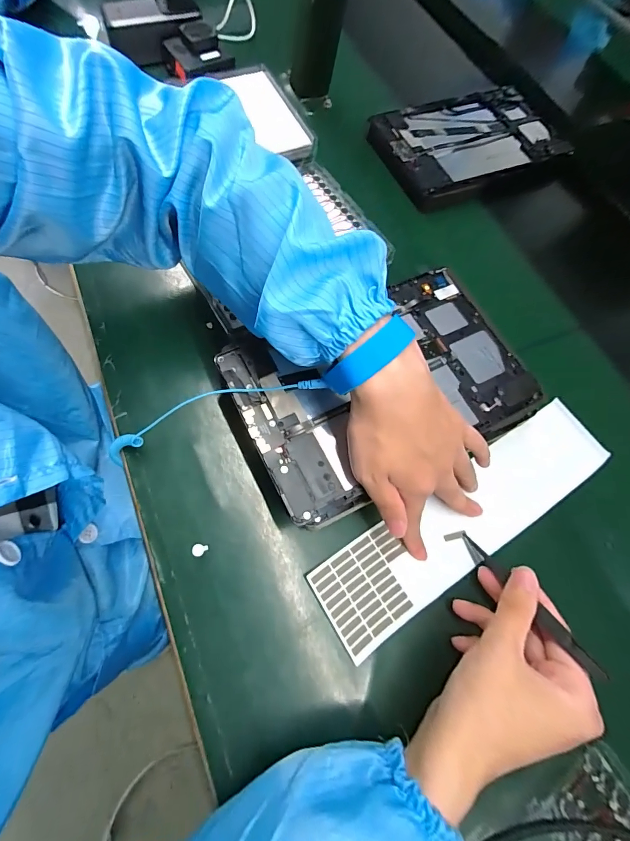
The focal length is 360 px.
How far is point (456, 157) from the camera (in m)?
0.47
